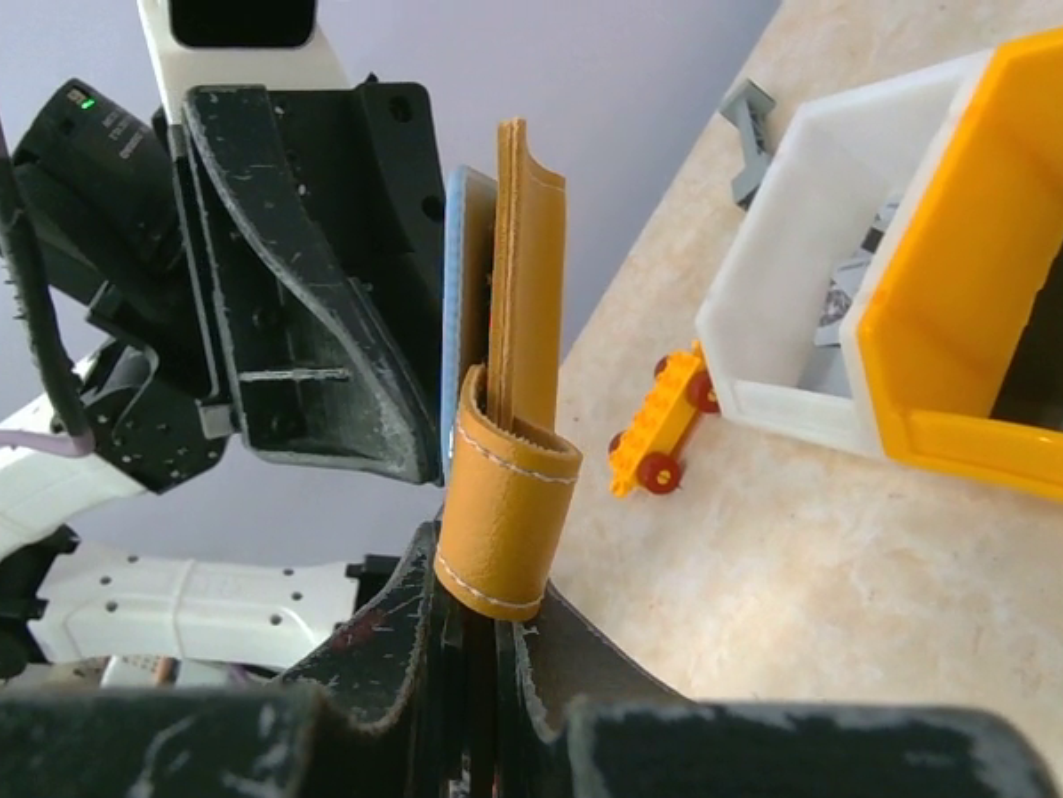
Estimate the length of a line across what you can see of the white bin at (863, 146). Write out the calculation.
True span: about 18.6 cm
Edges: (777, 433), (871, 84)
Apparent span = sqrt((871 - 777)^2 + (433 - 84)^2) = 361 px
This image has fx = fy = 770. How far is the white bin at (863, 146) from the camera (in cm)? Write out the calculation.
Depth = focal length * true span / apparent span = 770 * 18.6 / 361 = 39.7 cm
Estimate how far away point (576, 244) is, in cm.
77.0
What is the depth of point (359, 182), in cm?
22.2
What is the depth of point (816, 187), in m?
0.44
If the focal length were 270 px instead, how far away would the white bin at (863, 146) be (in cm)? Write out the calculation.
Depth = focal length * true span / apparent span = 270 * 18.6 / 361 = 13.9 cm
